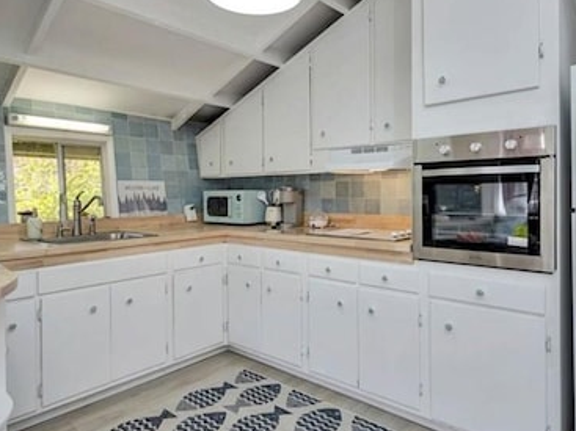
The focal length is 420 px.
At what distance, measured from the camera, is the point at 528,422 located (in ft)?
6.16

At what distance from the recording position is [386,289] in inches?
91.2

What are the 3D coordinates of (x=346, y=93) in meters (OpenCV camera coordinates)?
(0.40, -0.86, 2.83)

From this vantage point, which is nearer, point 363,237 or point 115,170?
point 363,237

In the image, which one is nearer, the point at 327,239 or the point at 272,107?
the point at 327,239

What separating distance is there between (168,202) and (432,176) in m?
2.46

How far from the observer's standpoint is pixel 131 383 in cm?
277

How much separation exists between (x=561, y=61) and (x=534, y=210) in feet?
2.18

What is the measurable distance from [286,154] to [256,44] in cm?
85

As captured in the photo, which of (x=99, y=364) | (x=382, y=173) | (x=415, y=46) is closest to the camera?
(x=415, y=46)

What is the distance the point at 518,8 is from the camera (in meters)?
1.80

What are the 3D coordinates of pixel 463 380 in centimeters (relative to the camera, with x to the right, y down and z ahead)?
(85, 78, 206)

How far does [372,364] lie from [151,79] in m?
2.52

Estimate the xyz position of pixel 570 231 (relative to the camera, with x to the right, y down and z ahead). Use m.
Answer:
(1.29, 0.06, 1.89)

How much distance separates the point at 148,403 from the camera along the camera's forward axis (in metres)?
2.57

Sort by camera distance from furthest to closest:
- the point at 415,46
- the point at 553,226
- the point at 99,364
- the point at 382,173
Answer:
the point at 382,173 > the point at 99,364 > the point at 415,46 > the point at 553,226

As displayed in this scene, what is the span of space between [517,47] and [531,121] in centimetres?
34

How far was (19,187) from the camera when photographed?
9.68 ft

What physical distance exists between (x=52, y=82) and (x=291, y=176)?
1.94m

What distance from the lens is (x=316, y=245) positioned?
8.71 feet

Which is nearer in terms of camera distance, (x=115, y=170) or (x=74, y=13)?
(x=74, y=13)

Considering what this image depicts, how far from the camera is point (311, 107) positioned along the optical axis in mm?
3041

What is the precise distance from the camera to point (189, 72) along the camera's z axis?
3240mm
